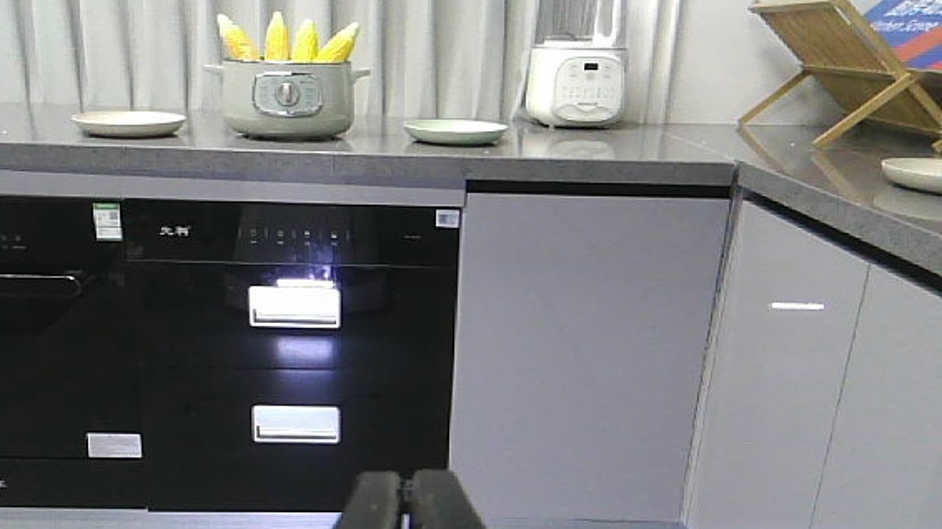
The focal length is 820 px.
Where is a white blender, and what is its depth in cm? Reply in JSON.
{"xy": [580, 45], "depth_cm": 174.8}
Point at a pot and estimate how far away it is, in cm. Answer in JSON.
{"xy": [285, 102], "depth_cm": 142.7}
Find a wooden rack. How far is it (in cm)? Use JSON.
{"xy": [847, 55], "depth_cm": 160.2}
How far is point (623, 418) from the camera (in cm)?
156.6
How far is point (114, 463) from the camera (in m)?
1.59
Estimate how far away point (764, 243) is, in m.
1.29
